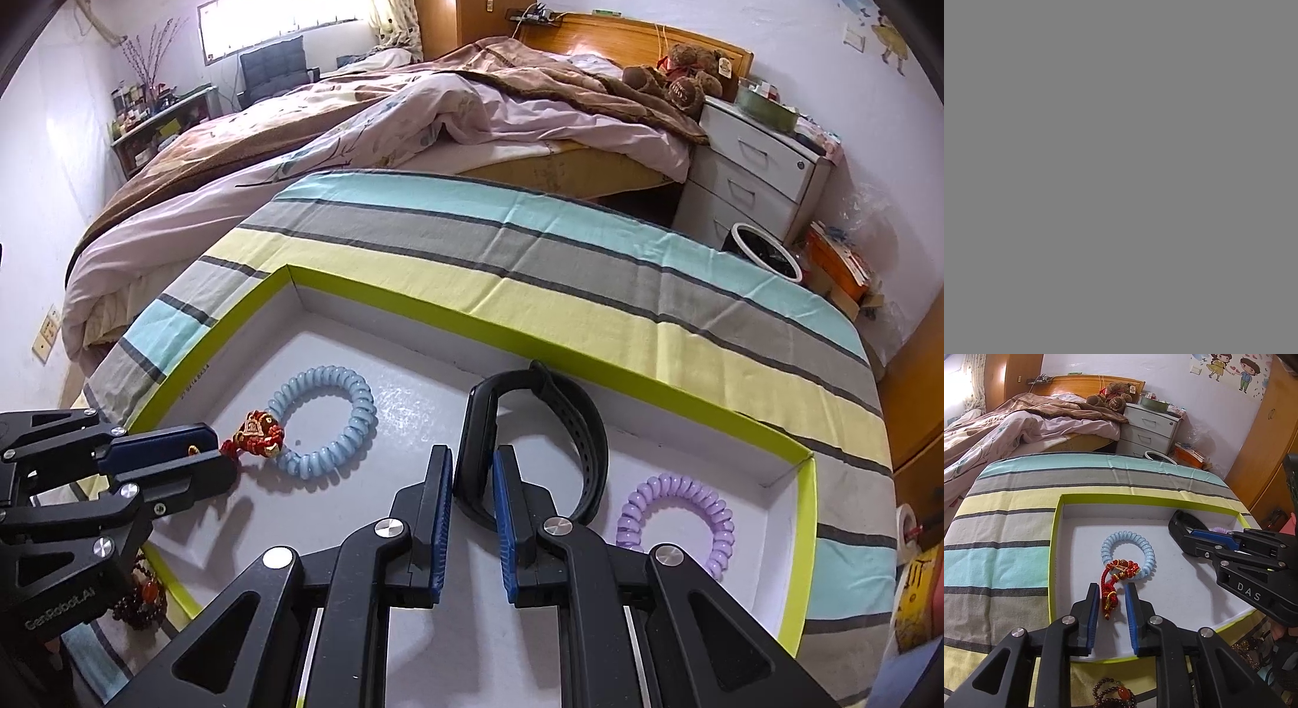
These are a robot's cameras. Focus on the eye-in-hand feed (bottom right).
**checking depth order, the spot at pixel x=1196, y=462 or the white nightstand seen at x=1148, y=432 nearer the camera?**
I'd say the white nightstand seen at x=1148, y=432.

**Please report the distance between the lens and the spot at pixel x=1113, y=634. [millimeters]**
111 mm, roughly.

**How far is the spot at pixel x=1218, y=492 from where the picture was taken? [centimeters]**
Roughly 33.9 cm.

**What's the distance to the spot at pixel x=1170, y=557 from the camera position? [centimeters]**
17.6 cm.

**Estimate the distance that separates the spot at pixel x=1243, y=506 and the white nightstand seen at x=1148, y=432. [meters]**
Around 0.981 m.

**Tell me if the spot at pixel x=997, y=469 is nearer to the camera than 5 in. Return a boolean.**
False

